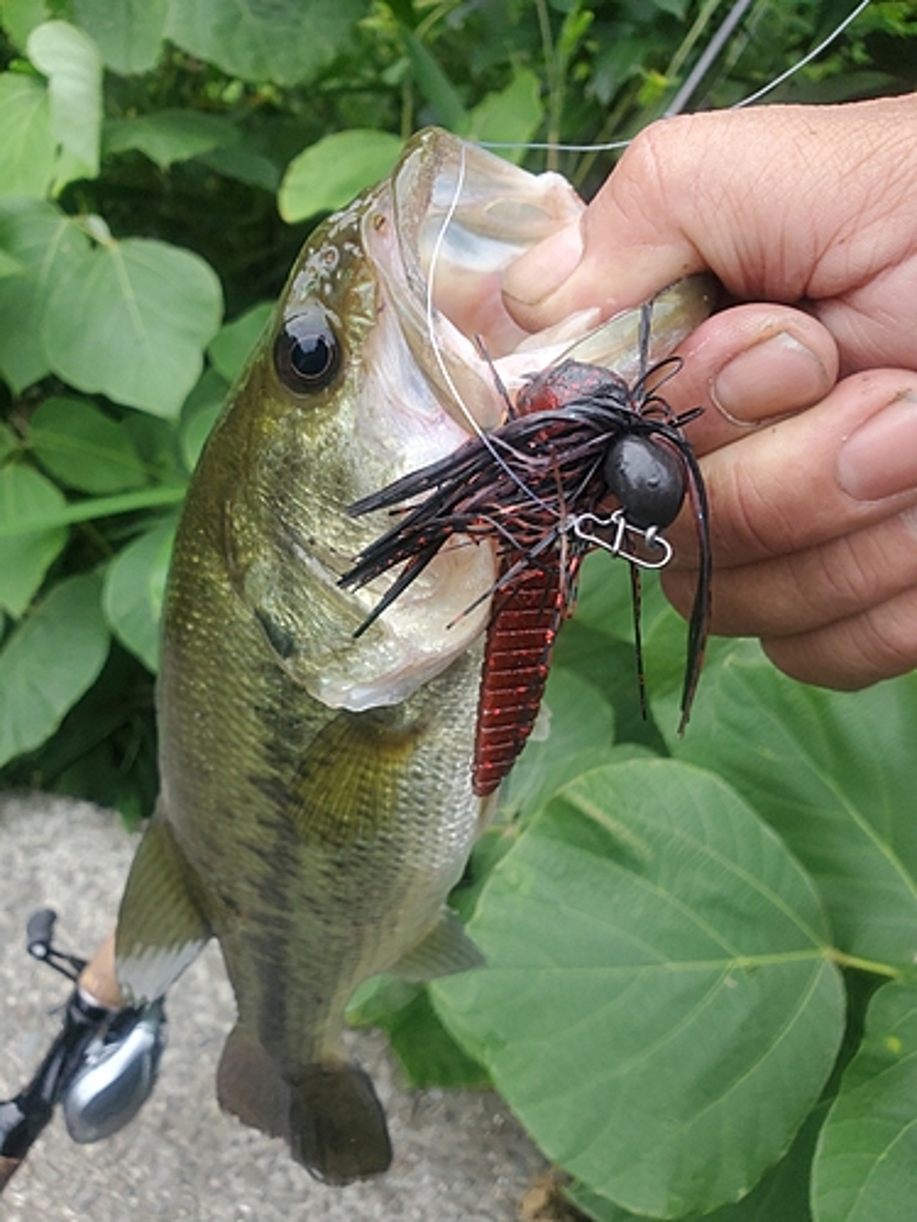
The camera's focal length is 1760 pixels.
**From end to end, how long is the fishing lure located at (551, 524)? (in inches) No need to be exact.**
around 4 in

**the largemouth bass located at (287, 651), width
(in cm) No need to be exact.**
around 7 cm

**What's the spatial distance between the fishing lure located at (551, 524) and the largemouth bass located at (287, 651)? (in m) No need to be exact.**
around 0.09 m

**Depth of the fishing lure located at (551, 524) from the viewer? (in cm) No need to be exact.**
around 30 cm

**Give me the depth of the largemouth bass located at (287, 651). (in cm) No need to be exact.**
around 38 cm

